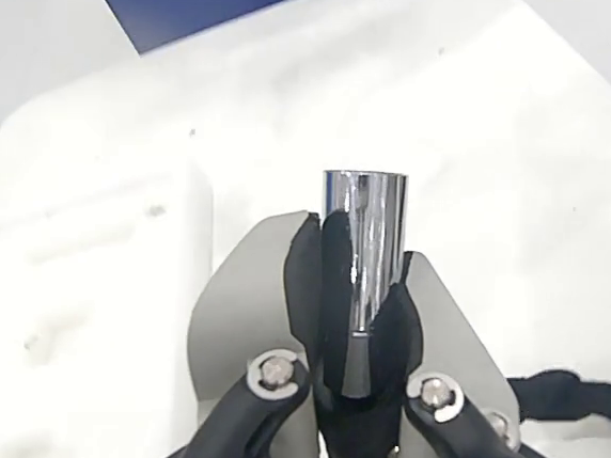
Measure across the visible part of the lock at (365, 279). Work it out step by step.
Physical size ~ 5.2 cm
Edges: (365, 170), (365, 396)
Size in pixels = 396 - 170 = 226 px
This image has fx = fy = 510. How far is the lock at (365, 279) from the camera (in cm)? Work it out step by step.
Distance = focal length * physical size / size in pixels = 510 * 5.2 / 226 = 11.7 cm
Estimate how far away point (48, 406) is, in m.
0.316
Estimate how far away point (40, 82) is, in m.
1.919
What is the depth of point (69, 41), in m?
2.067
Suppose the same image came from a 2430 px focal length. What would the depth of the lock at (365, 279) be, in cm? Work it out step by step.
Distance = focal length * physical size / size in pixels = 2430 * 5.2 / 226 = 55.9 cm
